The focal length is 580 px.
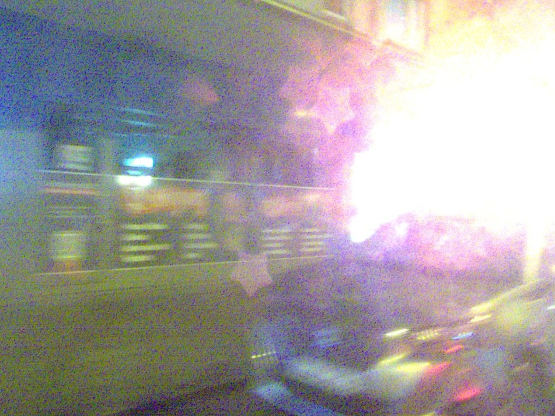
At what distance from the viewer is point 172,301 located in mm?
7667

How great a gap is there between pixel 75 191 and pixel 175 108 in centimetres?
203

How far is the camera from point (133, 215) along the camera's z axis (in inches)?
311

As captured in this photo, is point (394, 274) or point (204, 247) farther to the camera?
point (204, 247)

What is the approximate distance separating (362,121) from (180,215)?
16.8 ft

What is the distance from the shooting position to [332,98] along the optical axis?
11.4 meters

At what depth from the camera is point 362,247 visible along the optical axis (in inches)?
201

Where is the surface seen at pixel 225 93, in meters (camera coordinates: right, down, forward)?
(-0.83, -1.75, 9.19)

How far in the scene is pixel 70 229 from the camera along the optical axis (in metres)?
7.17

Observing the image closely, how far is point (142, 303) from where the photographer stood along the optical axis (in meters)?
7.18

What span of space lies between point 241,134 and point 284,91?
1164 mm

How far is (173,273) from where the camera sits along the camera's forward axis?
8.42m

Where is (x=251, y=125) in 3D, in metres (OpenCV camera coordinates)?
(-0.45, -1.34, 9.88)

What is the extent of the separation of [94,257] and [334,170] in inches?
224

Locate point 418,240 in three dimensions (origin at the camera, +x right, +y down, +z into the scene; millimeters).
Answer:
(1298, 296, 5740)

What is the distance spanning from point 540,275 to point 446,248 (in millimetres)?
1363

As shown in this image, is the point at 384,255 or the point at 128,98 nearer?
the point at 384,255

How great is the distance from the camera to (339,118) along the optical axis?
11515 mm

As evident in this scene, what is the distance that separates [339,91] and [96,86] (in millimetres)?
5472

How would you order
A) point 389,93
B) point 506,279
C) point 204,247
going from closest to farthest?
point 506,279
point 204,247
point 389,93

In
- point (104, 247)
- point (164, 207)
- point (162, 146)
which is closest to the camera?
point (104, 247)

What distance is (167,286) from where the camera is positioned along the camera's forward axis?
8.33 m

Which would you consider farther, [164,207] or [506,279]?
[164,207]
